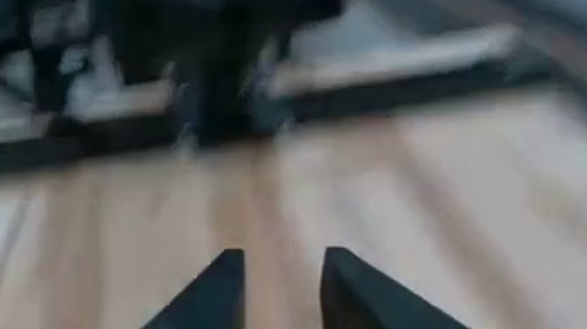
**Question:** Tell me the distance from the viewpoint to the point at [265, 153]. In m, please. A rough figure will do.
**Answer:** Roughly 0.59 m.

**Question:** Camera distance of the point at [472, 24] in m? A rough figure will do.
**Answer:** It's roughly 3.27 m from the lens.

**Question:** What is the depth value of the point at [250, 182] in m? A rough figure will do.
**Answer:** Close to 0.54 m.

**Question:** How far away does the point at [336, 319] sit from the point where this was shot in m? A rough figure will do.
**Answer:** Estimated at 0.09 m.

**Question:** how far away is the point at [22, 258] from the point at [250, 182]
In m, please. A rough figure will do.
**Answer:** About 0.22 m apart.

